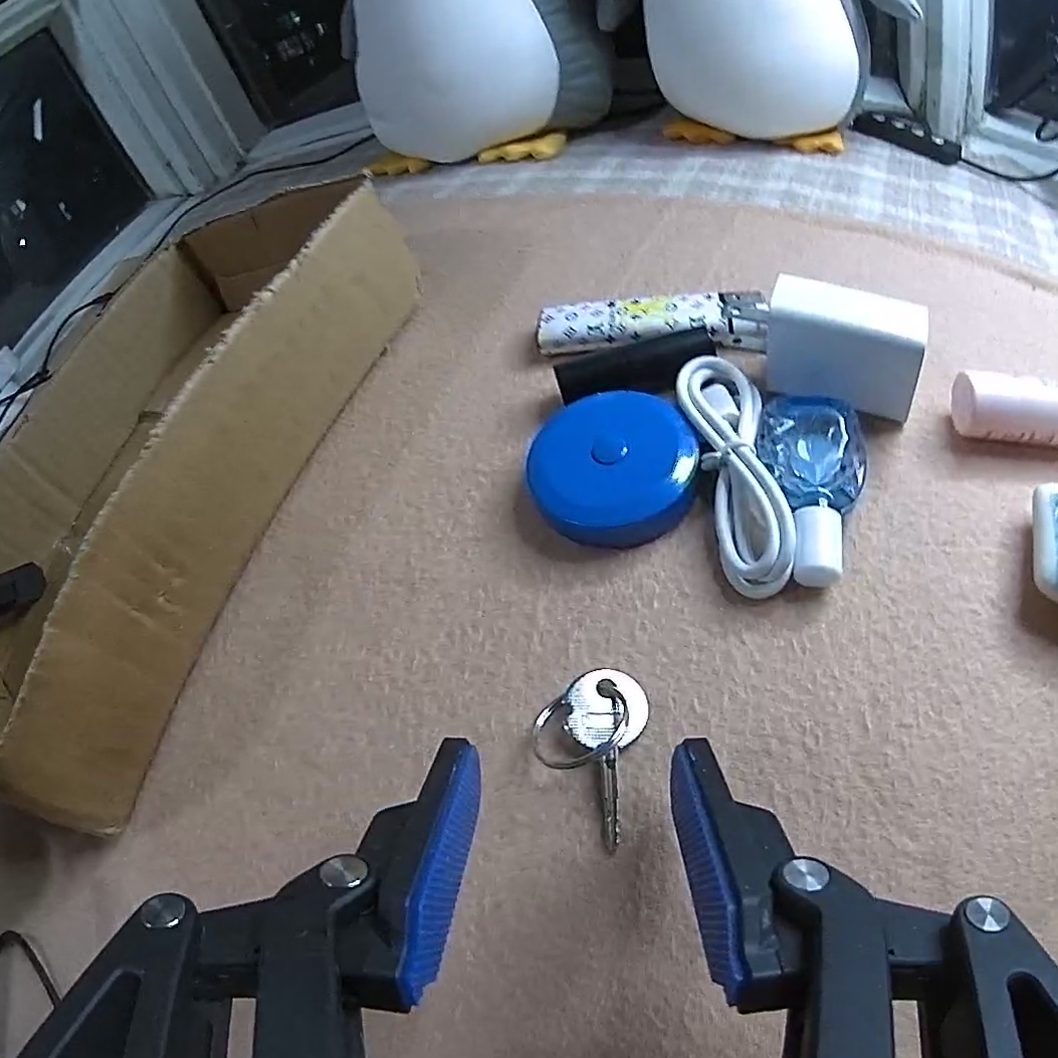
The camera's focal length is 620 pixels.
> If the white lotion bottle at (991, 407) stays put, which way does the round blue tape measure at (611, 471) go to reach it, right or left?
right
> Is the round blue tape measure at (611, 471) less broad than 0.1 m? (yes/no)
yes
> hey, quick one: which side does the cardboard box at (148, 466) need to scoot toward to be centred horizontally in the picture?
right
